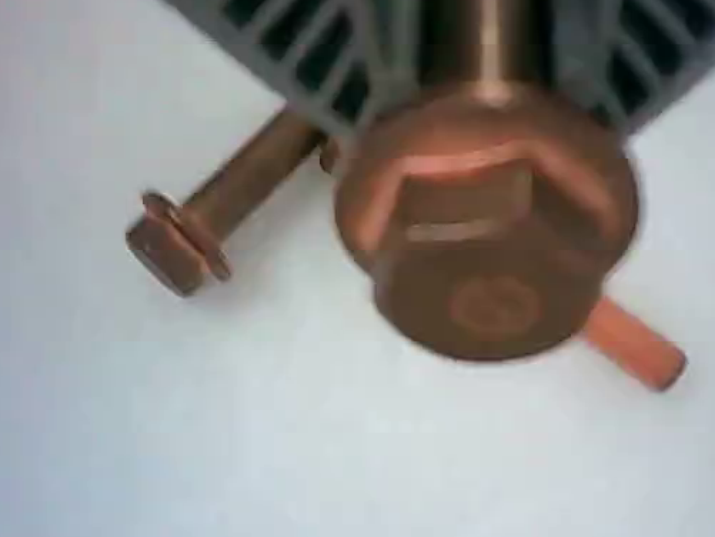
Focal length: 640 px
A string stretched from the spot at column 213, row 127 to the spot at column 361, row 394 would measure 13.0 cm.
The picture puts the spot at column 129, row 100 at a depth of 27.1 cm.
In camera coordinates, the spot at column 642, row 264 has a depth of 26.4 cm.
